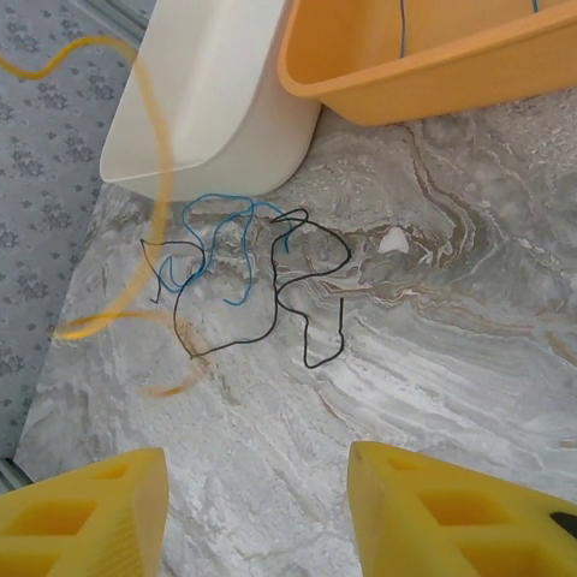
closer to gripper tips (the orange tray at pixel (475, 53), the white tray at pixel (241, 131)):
The orange tray
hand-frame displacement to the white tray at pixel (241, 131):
Left 0.007 m, then up 0.032 m, then forward 0.274 m
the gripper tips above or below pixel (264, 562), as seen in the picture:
Above
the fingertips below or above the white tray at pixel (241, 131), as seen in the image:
Below
